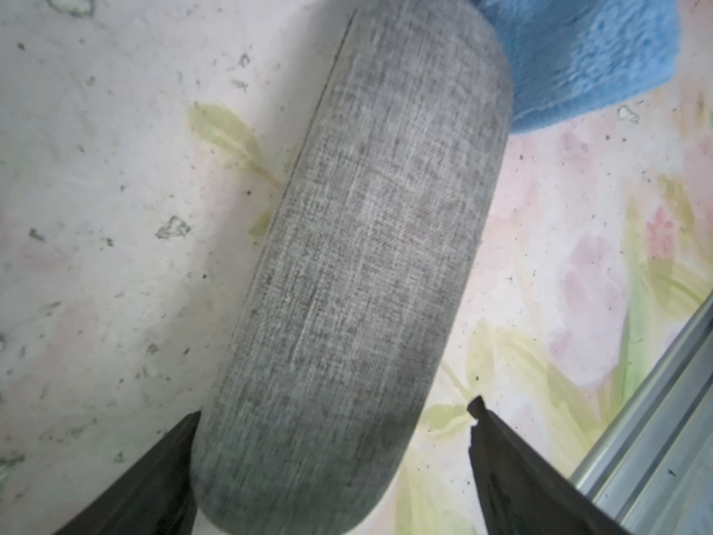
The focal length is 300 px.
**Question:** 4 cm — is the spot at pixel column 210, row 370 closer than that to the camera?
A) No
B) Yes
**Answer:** A) No

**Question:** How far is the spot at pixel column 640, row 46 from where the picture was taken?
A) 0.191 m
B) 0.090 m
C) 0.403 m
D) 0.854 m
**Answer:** B) 0.090 m

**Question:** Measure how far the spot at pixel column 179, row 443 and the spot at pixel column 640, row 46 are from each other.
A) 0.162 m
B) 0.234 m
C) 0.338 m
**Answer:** A) 0.162 m

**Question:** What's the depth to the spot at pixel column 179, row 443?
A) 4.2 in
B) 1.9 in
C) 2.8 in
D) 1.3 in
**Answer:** C) 2.8 in

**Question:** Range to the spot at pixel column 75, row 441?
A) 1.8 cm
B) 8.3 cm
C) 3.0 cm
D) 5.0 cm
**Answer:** B) 8.3 cm

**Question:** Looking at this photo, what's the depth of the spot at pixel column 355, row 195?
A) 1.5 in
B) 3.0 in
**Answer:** B) 3.0 in

